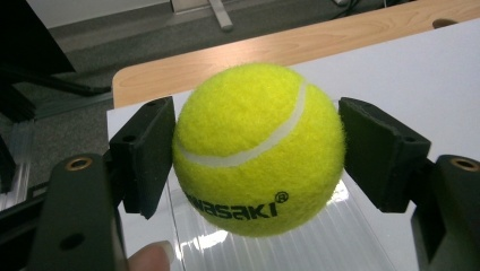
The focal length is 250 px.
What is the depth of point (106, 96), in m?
1.222
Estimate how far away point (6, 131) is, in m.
1.064
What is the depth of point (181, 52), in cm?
142.0
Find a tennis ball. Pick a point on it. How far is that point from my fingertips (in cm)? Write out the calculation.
Where the fingertips would meet: at (250, 125), depth ≈ 10.8 cm
Tennis ball: at (258, 143), depth ≈ 6.4 cm
Forward = object depth − fingertip depth = 6.4 − 10.8 = -4.4 cm
Right of the fingertips ≈ 0.0 cm
Down from the fingertips ≈ 0.7 cm
Total distance = √(forward² + right² + down²) = √((-4.4)² + 0.0² + 0.7²) = 4.5 cm
